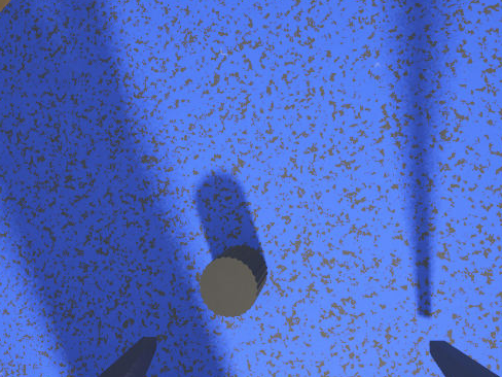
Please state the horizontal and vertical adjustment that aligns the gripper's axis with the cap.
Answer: 19 mm to the left, 20 mm up
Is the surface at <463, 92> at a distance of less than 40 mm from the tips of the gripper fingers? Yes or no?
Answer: No
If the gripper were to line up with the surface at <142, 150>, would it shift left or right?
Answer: Left
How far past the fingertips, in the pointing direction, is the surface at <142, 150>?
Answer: 29 mm
